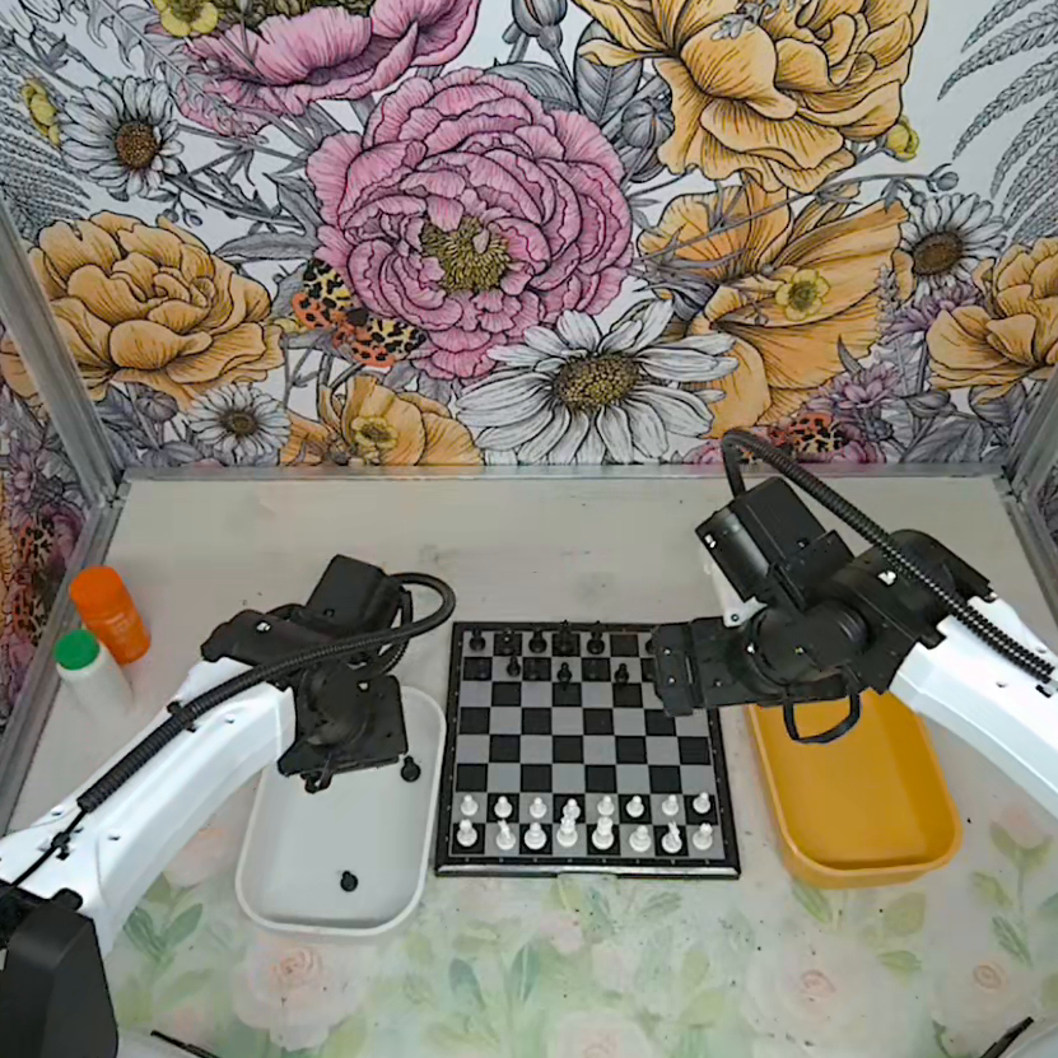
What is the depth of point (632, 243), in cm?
104.8
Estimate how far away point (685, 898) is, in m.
0.890
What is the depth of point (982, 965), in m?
0.849
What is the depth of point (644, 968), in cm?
85.0
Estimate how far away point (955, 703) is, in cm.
50.9
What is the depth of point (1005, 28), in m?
0.888
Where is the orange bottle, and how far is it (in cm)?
(107, 606), 100.2 cm
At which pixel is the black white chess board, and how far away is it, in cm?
(564, 749), 97.0 cm
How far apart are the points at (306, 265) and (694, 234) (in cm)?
42.5
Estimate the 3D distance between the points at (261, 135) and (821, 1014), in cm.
96.6
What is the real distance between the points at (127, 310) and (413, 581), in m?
0.577
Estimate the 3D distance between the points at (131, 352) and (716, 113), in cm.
71.0
